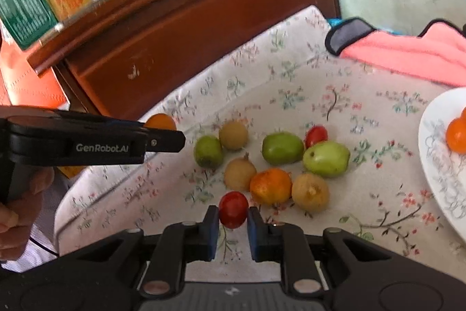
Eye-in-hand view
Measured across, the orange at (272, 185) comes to 31 mm.
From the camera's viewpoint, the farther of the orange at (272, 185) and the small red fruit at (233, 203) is the orange.
